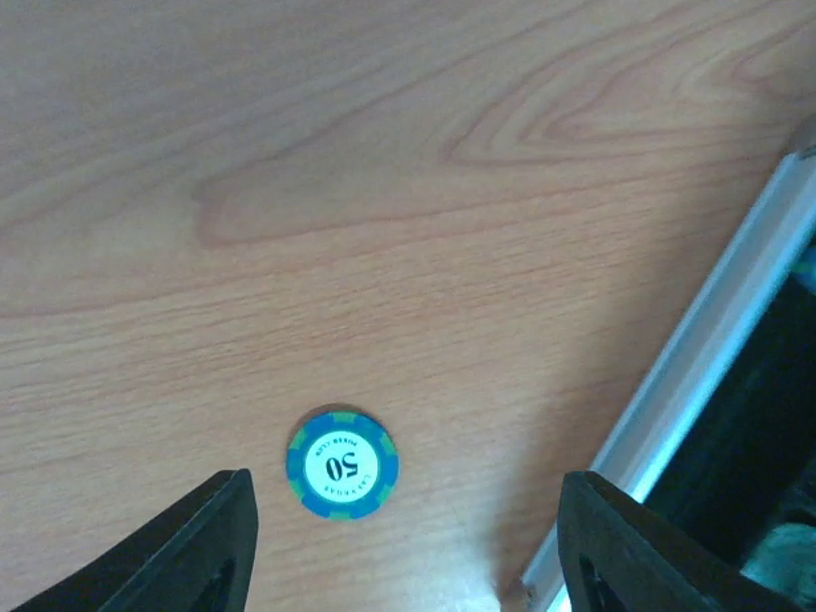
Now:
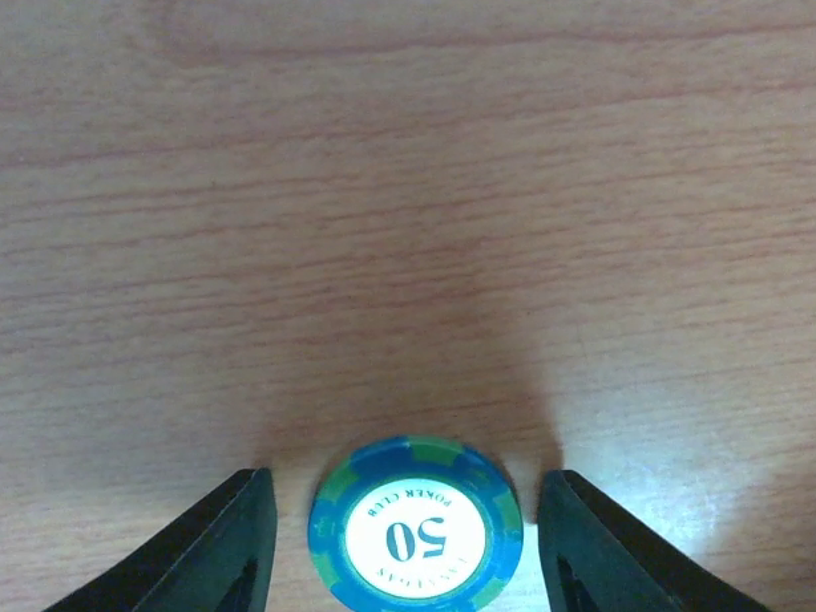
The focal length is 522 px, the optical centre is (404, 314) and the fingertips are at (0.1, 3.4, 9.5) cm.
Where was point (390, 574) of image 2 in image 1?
[331, 489]
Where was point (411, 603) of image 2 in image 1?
[344, 505]
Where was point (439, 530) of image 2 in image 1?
[353, 460]
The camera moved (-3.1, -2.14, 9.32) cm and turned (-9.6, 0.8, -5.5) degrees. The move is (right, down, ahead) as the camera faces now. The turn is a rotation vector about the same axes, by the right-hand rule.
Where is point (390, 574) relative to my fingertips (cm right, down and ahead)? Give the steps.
Match in image 1: (331, 489)
Lens distortion: small
Corrected for the turn = (331, 489) rotated by (9.6, -0.8, 5.5) degrees = (315, 389)
Disparity in y = 389 - 574 = -185 px
Pixels from centre = 389 - 314 = 75 px
Depth = (focal length * move down - pixels from centre * move ahead) / disparity = (522 * (-2.14) - 75 * 9.32) / (-185) = (-1117.08 - 699) / (-185) = -1816.08 / (-185) = 9.8 cm
Right of the camera = (x - centre x) * depth / focal length = (390 - 404) * 9.8 / 522 = -0.3 cm
Down from the camera = (y - centre y) * depth / focal length = (574 - 314) * 9.8 / 522 = 4.9 cm
From the fingertips = (right, down, depth) - fingertips = (-0.3, 4.9, 9.8) - (0.1, 3.4, 9.5) = (-0.4, 1.5, 0.3) cm
Between the fingers? maybe
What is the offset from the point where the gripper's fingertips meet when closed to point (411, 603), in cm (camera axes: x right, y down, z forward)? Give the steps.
Match in image 1: (344, 505)
Lens distortion: small
Corrected for the turn = (344, 505) rotated by (9.6, -0.8, 5.5) degrees = (326, 405)
Disparity in y = 405 - 603 = -198 px
Pixels from centre = 405 - 314 = 91 px
Depth = (focal length * move down - pixels from centre * move ahead) / disparity = (522 * (-2.14) - 91 * 9.32) / (-198) = (-1117.08 - 848.12) / (-198) = -1965.2 / (-198) = 9.9 cm
Right of the camera = (x - centre x) * depth / focal length = (411 - 404) * 9.9 / 522 = 0.1 cm
Down from the camera = (y - centre y) * depth / focal length = (603 - 314) * 9.9 / 522 = 5.5 cm
From the fingertips = (right, down, depth) - fingertips = (0.1, 5.5, 9.9) - (0.1, 3.4, 9.5) = (0.0, 2.1, 0.4) cm
Between the fingers? no
